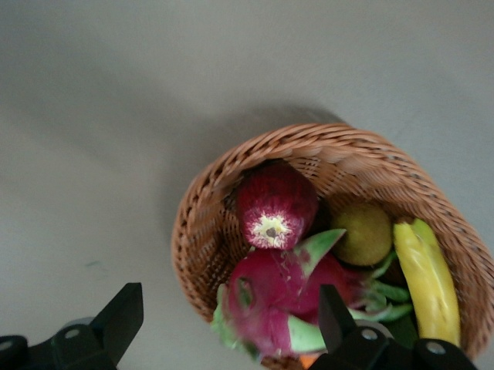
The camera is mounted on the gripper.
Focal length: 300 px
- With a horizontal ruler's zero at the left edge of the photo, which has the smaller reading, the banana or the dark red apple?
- The dark red apple.
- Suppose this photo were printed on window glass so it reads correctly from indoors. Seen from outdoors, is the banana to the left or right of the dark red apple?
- Left.
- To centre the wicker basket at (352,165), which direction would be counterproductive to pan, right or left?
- Left.
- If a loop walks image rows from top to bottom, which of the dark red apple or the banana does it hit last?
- The banana.
